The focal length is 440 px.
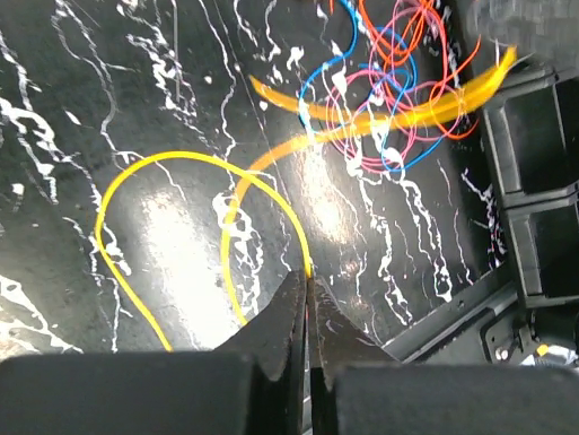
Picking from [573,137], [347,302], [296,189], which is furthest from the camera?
[573,137]

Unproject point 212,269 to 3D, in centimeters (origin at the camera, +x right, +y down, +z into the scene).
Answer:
(-6.1, 4.2, 35.7)

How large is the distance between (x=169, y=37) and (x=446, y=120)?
11.19 inches

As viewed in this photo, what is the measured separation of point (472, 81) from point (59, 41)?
36.7 centimetres

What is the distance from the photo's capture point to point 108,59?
0.322 metres

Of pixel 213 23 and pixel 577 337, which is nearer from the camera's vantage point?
pixel 213 23

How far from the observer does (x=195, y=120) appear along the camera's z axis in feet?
1.144

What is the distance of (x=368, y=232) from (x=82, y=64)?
0.272m

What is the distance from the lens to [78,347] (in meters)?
0.318

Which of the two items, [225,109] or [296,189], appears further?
[296,189]

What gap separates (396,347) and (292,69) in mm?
336

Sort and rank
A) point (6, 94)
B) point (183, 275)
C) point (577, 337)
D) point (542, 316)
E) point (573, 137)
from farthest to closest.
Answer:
point (573, 137)
point (542, 316)
point (577, 337)
point (183, 275)
point (6, 94)

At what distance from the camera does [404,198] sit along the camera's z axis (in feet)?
1.437

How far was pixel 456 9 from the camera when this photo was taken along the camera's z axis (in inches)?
16.70

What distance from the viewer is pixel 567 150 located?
54.2 cm

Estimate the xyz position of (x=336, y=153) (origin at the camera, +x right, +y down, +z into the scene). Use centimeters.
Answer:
(4.4, -5.9, 40.3)

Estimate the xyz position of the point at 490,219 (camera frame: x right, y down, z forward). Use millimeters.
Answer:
(231, 2, 492)

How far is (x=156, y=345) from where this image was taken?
0.340m

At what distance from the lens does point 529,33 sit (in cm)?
14.8

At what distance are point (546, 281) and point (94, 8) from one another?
20.71 inches

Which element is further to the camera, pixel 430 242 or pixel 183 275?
pixel 430 242

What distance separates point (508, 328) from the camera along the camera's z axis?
1.633 ft

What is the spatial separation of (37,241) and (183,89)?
0.150m
